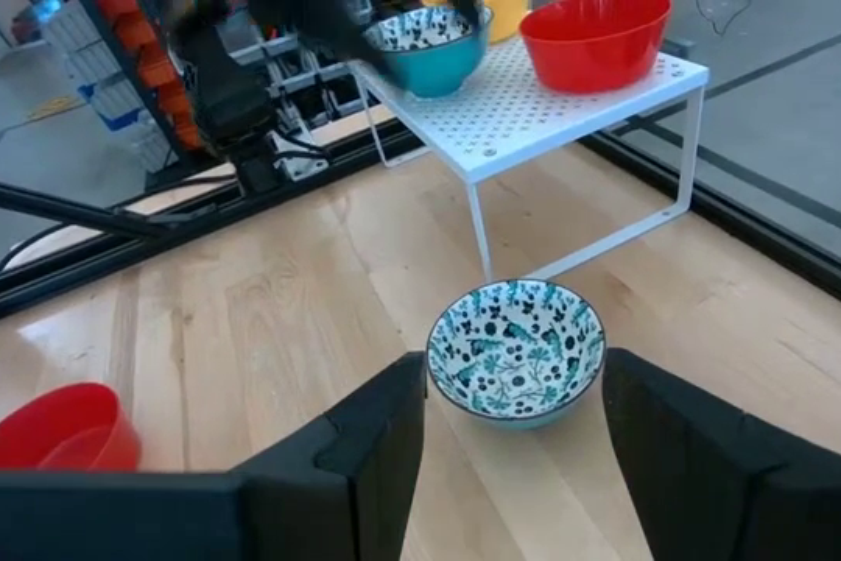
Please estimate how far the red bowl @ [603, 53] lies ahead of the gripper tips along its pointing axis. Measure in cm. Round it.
31 cm
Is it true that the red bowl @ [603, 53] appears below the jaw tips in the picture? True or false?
false
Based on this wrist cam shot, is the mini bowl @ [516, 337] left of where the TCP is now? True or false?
false
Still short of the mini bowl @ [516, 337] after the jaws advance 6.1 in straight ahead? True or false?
true
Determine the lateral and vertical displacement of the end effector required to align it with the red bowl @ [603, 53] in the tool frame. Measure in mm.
93 mm to the right, then 85 mm up
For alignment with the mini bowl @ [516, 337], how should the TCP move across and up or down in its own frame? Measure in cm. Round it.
3 cm to the right, then 12 cm down
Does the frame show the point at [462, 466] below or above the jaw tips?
below
